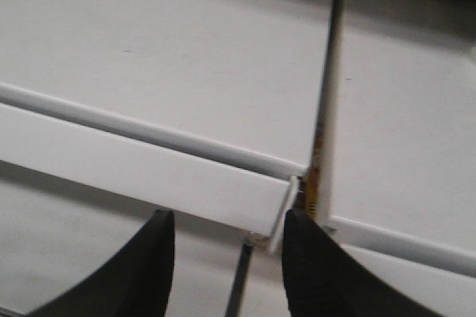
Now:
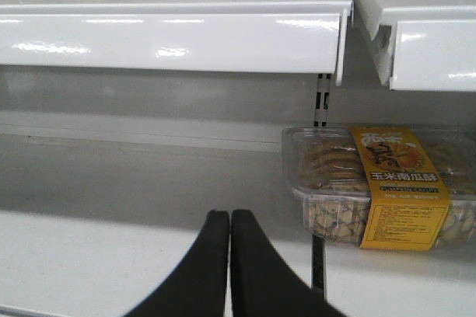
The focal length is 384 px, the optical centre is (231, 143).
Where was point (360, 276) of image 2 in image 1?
[275, 293]
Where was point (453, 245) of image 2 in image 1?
hidden
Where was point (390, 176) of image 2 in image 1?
hidden
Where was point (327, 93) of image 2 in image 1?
hidden
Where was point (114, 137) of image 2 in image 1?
hidden
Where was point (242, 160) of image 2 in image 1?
hidden
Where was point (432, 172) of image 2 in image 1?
hidden
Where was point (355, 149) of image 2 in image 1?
hidden
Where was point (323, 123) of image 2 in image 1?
hidden
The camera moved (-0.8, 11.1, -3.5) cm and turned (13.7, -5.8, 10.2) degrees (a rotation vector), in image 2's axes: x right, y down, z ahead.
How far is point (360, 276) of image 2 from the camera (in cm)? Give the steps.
In image 1: (275, 293)
Lens distortion: small
Corrected for the turn = (275, 293) rotated by (-13.7, 5.8, -10.2) degrees = (363, 401)
Parallax in y = 401 - 276 = 125 px
Pixels from centre = 401 - 143 = 258 px
Depth = (focal length * move down - pixels from centre * move ahead) / parallax = (384 * 11.1 - 258 * (-3.5)) / 125 = (4262.4 - (-903)) / 125 = 5165.4 / 125 = 41.3 cm
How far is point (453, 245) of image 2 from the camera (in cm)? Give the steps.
In image 1: hidden, so can't triangulate
Estimated depth ~ 43.6 cm
